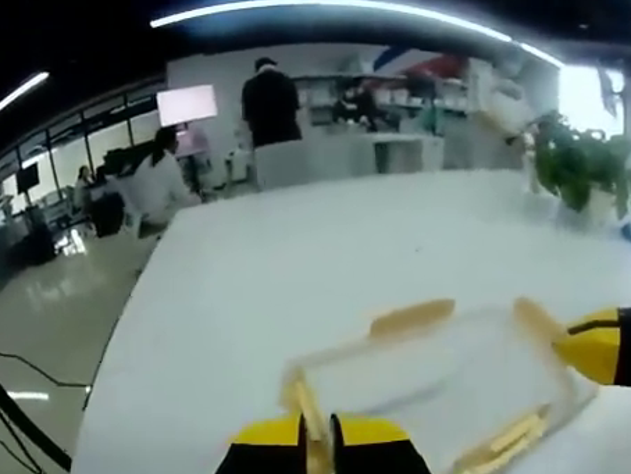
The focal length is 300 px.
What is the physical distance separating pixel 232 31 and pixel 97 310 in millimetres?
3714

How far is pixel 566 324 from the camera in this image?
0.27 meters

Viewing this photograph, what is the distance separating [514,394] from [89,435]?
0.44 meters

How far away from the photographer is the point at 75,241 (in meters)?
3.00

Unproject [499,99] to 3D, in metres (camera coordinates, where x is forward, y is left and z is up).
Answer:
(1.229, -0.959, 0.769)

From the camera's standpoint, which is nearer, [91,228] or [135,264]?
[135,264]

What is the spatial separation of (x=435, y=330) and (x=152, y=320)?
394 mm

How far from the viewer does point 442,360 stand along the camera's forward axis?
259mm

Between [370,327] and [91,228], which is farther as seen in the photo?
[91,228]

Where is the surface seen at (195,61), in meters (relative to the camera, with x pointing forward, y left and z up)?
(3.449, 1.682, 2.562)

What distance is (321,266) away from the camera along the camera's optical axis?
480 millimetres

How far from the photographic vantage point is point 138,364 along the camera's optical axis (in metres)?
0.30

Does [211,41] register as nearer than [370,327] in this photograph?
No

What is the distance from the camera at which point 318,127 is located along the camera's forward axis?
3870mm

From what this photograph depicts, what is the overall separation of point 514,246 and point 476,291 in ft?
0.66

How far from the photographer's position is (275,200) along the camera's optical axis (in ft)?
2.99

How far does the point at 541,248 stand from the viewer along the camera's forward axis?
0.46 metres

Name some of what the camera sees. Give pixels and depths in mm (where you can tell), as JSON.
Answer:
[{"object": "clear plastic food container", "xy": [434, 382]}, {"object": "potted plant", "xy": [580, 163]}, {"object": "white table", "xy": [323, 253], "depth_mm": 523}, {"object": "yellow latch", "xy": [298, 399]}]
